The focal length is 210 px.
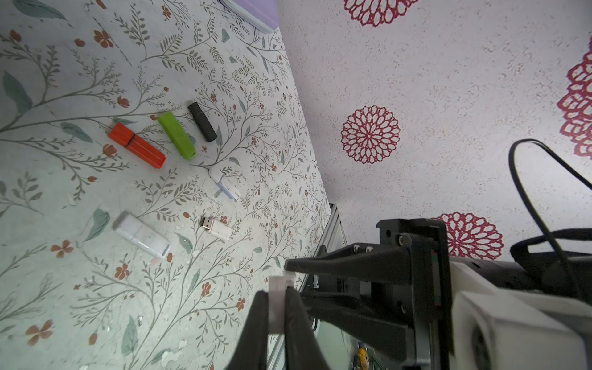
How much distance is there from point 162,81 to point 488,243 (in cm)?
92.1

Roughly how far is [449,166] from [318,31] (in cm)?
53.9

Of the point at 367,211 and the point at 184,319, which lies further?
the point at 367,211

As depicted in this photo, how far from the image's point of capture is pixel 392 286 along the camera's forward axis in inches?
5.39

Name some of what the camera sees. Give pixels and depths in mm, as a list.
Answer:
- cover (277, 300): 84 mm

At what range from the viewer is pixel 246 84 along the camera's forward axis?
15.66 inches

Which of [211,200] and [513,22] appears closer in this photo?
[211,200]

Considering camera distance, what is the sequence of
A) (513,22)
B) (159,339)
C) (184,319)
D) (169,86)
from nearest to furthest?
(159,339), (184,319), (169,86), (513,22)

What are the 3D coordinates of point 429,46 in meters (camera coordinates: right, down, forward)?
(0.379, -0.327, 0.527)

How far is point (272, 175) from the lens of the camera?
0.430m

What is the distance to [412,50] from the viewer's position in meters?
0.544

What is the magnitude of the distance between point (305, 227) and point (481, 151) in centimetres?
52.1

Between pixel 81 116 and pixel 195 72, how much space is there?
0.156 m

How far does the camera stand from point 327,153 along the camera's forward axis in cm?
74.8

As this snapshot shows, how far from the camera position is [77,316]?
164mm

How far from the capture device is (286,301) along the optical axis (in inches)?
3.21

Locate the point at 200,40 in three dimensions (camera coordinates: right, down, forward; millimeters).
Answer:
(-123, -204, 316)

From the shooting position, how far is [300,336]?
0.212ft
